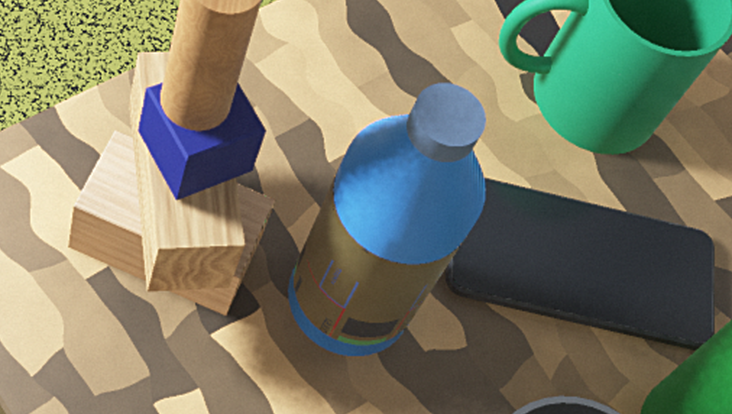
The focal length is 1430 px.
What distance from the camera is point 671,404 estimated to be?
70.4 centimetres

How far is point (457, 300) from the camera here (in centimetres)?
75.0

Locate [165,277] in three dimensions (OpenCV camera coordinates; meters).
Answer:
(-0.091, 0.032, 0.651)

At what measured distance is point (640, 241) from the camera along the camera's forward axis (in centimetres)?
78.4

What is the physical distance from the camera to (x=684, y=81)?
75.8 centimetres

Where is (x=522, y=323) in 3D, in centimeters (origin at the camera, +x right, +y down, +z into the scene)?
(8.2, 6.1, 75.3)

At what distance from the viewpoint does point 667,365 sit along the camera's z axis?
761 mm

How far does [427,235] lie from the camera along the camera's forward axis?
610 mm

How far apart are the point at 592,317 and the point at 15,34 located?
1141mm

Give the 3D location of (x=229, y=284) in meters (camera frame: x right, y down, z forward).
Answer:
(-0.064, 0.036, 0.669)

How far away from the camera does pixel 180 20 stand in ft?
1.825

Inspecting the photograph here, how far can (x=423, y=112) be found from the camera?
57.8 centimetres

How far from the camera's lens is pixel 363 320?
0.682 m
